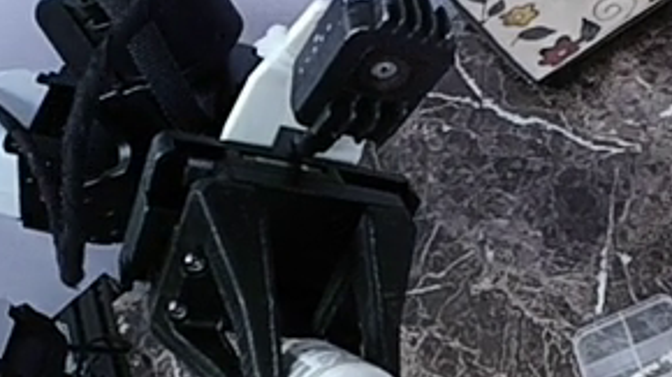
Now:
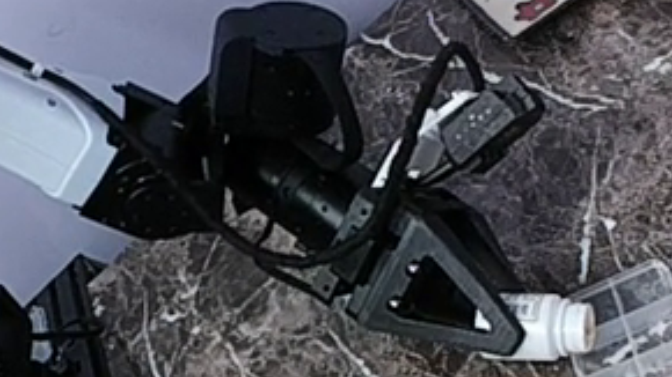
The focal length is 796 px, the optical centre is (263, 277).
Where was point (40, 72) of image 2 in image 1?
moved
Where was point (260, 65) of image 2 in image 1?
moved
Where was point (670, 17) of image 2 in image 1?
out of view
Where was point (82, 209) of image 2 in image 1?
moved
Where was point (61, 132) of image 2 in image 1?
moved
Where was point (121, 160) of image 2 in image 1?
moved
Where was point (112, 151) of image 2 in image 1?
moved
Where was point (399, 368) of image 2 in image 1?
out of view
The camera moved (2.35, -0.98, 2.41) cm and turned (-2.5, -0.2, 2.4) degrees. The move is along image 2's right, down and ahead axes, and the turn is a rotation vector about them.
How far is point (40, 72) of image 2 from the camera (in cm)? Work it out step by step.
In image 1: it moved, so can't triangulate
Depth by eye ≈ 40.8 cm
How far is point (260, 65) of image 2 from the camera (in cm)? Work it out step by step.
In image 1: it moved, so can't triangulate
Depth by eye ≈ 39.9 cm
